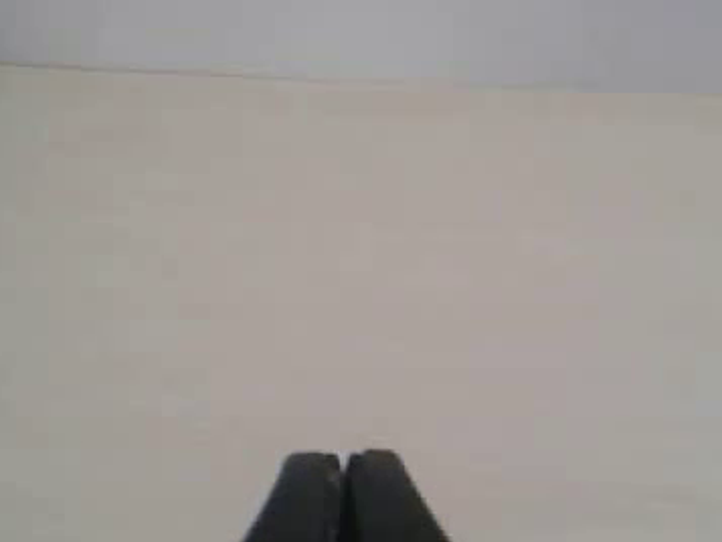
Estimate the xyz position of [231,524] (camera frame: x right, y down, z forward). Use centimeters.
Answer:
(-4.5, 8.9, 35.0)

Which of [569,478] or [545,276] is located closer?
[569,478]

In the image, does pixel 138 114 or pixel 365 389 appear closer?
pixel 365 389

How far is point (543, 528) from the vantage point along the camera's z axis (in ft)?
1.18

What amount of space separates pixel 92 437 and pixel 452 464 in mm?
136

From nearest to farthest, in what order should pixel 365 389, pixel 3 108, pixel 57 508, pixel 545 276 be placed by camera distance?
pixel 57 508 < pixel 365 389 < pixel 545 276 < pixel 3 108

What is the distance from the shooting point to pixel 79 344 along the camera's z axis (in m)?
0.42

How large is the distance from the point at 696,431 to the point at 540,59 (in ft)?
0.98

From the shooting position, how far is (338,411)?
0.40m

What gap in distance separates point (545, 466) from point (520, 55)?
321 mm

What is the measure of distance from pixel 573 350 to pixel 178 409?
0.17 meters

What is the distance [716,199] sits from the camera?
0.54 m

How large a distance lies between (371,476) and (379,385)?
0.994 feet

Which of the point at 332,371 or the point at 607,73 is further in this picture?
the point at 607,73

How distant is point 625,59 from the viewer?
0.63m

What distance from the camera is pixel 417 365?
42.2 cm

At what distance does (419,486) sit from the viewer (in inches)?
14.56

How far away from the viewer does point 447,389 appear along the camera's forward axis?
1.349 ft

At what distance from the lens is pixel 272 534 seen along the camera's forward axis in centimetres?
9.5

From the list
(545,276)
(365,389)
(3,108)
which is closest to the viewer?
(365,389)

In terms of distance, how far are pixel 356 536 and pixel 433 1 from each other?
54.2cm

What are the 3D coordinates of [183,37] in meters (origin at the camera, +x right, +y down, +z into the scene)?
(-0.112, -0.147, 0.621)

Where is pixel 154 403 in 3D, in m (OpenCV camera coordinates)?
(-0.081, 0.052, 0.393)
